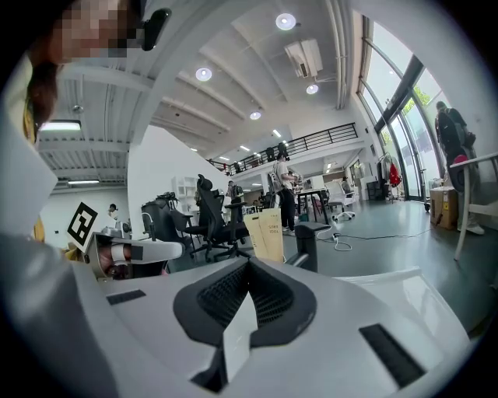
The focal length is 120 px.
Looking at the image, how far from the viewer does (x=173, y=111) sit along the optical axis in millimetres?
4291

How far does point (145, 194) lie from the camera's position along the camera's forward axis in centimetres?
210.1

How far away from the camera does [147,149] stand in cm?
221.8

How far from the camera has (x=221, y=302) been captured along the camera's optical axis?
7.6 centimetres

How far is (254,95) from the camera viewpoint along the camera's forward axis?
4.566 meters

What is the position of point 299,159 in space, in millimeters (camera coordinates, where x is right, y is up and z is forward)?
(2495, 2053, 5494)

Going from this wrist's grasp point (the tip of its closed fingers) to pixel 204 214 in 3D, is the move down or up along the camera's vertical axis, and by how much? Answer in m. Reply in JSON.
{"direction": "down", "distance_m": 0.219}

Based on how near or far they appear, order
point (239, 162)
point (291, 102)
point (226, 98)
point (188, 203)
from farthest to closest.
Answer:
point (239, 162)
point (291, 102)
point (226, 98)
point (188, 203)

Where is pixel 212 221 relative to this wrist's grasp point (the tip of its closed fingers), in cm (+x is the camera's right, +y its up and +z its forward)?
(-41.3, -19.7, 116.5)

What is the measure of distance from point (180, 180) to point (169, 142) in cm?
126.3

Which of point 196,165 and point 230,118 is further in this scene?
point 230,118

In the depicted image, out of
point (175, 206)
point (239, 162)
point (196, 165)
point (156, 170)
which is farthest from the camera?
point (239, 162)

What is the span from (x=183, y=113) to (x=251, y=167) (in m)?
4.863

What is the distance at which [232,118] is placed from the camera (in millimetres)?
6148

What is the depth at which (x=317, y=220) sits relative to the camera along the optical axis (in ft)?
8.503

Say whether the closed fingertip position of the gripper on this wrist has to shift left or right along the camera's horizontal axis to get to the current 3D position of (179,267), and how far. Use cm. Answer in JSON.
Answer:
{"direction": "left", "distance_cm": 97.0}

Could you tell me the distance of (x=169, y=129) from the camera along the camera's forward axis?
5078 mm

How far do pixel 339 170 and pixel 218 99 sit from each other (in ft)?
26.893

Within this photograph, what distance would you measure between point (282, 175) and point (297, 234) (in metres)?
1.984

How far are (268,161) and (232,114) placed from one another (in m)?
3.496

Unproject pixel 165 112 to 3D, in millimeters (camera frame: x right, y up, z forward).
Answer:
(-4062, 4186, 4120)

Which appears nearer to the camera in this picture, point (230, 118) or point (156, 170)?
point (156, 170)

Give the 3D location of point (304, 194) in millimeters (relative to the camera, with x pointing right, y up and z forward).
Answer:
(1043, 112, 2178)

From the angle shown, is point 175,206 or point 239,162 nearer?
point 175,206

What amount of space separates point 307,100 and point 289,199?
6308mm

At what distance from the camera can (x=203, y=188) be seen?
4.495 feet

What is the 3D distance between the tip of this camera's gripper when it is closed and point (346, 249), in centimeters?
159.8
